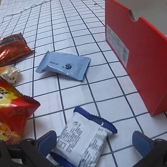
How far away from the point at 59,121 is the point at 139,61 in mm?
141

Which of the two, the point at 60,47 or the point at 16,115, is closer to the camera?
the point at 16,115

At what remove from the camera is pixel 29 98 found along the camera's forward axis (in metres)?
0.151

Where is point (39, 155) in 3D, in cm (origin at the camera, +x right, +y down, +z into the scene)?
(-2.6, 4.0, 6.8)

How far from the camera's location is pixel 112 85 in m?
0.221

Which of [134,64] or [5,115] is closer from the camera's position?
[5,115]

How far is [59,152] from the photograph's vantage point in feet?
0.472

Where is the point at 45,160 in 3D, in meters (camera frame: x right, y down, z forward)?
(-0.021, 0.040, 0.063)

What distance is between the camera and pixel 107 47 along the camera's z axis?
0.954 feet

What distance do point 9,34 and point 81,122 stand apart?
1.354ft

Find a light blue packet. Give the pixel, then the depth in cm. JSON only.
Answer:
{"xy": [64, 66], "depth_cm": 23.7}

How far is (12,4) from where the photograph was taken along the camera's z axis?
673 mm

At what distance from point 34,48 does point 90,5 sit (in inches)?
12.79

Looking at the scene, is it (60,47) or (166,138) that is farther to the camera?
(60,47)

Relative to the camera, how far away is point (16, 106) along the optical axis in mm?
146

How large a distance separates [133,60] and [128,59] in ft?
0.063

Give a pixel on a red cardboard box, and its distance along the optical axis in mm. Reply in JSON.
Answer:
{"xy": [153, 57], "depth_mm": 144}

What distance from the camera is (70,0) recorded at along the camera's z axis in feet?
1.948

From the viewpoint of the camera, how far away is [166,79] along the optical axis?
12.8 centimetres
